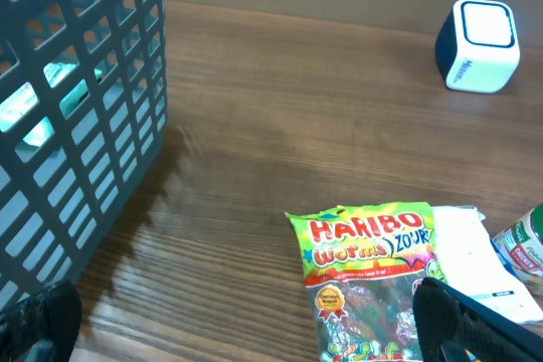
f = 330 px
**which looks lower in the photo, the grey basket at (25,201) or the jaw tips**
the jaw tips

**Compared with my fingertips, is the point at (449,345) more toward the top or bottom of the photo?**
bottom

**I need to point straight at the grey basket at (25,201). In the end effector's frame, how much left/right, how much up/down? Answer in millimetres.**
left: 129 millimetres and down: 21 millimetres

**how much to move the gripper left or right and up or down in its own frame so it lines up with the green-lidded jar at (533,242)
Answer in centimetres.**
right: 24.5 centimetres and down: 9.7 centimetres

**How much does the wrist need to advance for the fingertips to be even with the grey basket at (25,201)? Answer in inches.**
3.7 inches

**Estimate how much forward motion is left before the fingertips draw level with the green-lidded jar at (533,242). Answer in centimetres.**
15.6 centimetres

